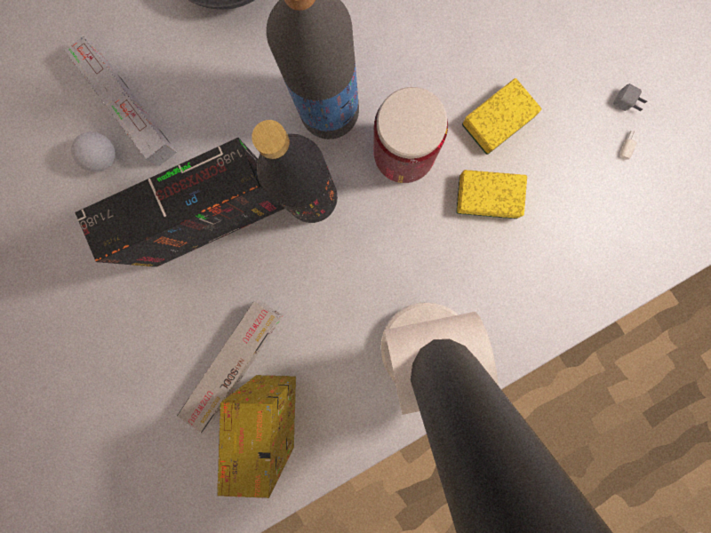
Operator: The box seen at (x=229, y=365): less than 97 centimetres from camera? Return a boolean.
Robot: true
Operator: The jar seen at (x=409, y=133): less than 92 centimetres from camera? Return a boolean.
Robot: true
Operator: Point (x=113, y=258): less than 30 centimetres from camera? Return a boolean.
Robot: false
